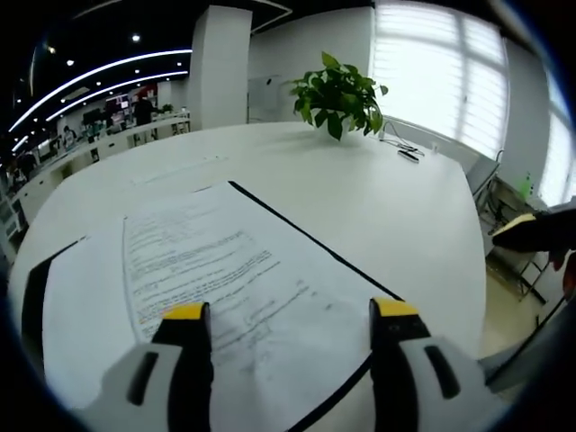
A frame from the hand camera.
**Question:** Let me know whether point (435,117) is farther from the camera than 250 cm. Yes or no?
**Answer:** No

**Question:** How much further away from here is point (296,173) than point (296,303)?
**Answer:** 24.2 cm

**Question:** depth from camera for point (241,79)
**Answer:** 224.4 cm

**Question:** Taking depth into account, what's the distance between point (296,173) and point (381,213)?
**Answer:** 18.4 cm

